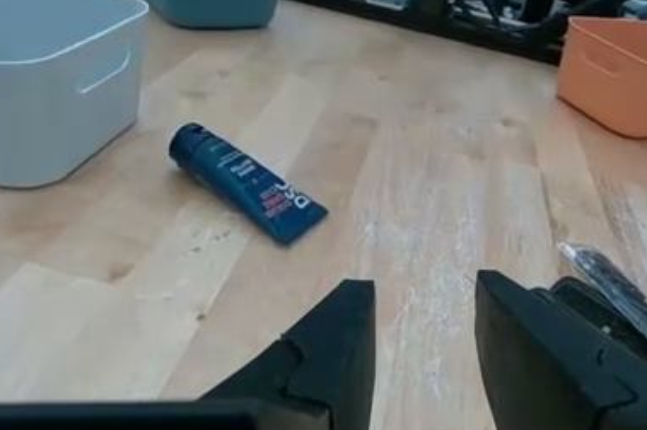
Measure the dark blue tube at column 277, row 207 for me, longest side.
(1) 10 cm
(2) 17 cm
1
